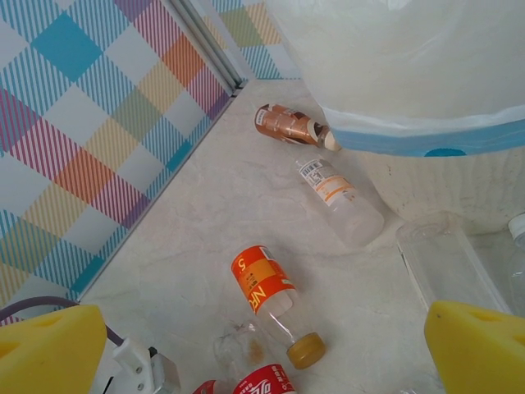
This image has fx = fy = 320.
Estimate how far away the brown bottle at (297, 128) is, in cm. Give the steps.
Real size ≈ 5.2 cm
Opposite edges: (293, 143), (303, 113)
Size in the image = sqrt((303 - 293)^2 + (143 - 113)^2) = 32 px
Depth = focal length * real size / size in the image = 320 * 5.2 / 32 = 52.0 cm
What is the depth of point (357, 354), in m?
0.34
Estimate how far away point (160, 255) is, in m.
0.59
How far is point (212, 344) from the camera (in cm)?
43.7
